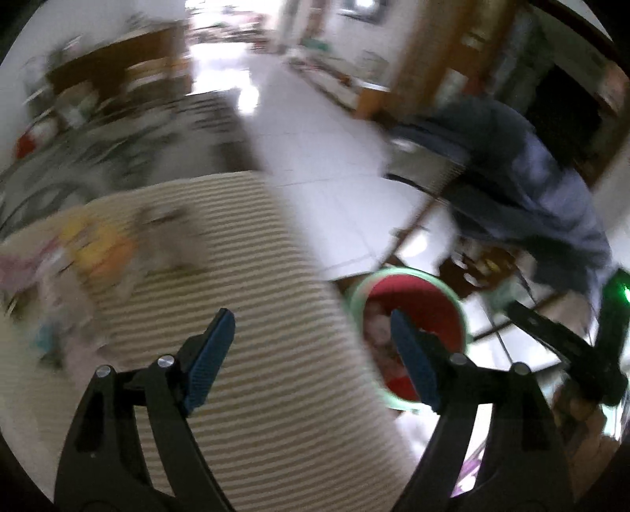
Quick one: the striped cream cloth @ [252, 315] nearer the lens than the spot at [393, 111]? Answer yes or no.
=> Yes
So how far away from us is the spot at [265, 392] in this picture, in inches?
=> It's 7.4 inches away.
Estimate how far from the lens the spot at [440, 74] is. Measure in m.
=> It's roughly 1.485 metres from the lens.
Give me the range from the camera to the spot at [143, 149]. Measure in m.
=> It's 0.328 metres away.
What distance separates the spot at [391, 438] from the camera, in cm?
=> 17.9 centimetres.
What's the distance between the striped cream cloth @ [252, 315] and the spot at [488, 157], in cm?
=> Estimated: 48.3 centimetres.
